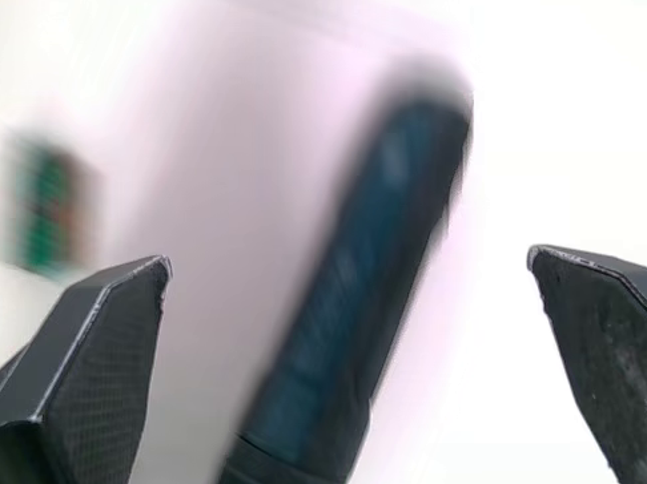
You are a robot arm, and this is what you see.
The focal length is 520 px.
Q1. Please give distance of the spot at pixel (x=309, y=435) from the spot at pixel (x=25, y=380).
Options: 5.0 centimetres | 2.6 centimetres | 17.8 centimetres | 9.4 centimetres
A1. 9.4 centimetres

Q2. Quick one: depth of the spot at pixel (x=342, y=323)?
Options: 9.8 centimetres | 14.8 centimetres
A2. 14.8 centimetres

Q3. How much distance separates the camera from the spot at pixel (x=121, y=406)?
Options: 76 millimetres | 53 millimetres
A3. 76 millimetres

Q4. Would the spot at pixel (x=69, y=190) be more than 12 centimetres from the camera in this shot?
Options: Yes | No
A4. Yes

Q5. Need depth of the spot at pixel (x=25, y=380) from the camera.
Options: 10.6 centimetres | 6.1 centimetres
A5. 6.1 centimetres

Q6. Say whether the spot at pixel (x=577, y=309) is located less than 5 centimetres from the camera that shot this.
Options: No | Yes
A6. No

